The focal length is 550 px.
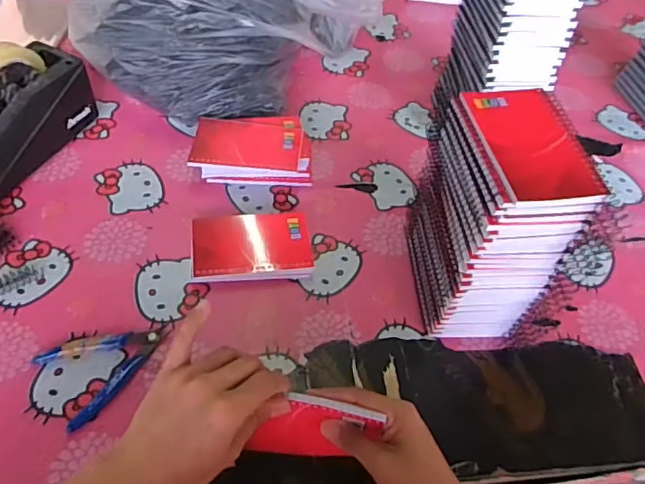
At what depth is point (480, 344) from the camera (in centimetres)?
60.1

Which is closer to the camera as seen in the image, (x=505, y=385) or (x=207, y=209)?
(x=505, y=385)

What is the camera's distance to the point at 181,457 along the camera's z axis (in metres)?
0.369

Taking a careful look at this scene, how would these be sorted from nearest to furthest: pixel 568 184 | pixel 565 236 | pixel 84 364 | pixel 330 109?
1. pixel 568 184
2. pixel 565 236
3. pixel 84 364
4. pixel 330 109

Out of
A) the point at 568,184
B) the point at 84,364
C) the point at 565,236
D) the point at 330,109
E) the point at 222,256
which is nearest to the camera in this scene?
the point at 568,184

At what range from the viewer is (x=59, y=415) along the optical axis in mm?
510

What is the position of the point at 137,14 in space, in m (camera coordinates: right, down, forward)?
(-0.225, -0.277, 0.672)

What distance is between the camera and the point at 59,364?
536mm

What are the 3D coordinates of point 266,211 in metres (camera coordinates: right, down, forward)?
(-0.069, -0.037, 0.679)

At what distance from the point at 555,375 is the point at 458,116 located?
0.298 m

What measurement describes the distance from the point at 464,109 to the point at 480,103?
14 millimetres

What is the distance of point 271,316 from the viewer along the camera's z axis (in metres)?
0.592

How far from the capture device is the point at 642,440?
0.556 m

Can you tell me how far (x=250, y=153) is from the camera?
26.70 inches

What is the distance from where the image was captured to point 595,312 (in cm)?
64.4

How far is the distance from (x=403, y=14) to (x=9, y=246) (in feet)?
2.487

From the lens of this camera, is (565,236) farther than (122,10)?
No

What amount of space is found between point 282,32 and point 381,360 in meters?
0.455

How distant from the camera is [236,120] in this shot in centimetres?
72.8

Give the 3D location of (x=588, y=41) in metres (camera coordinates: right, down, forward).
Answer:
(0.482, -0.363, 1.000)

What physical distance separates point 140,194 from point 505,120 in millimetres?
432

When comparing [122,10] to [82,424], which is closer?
[82,424]

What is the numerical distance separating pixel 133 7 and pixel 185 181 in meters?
0.216
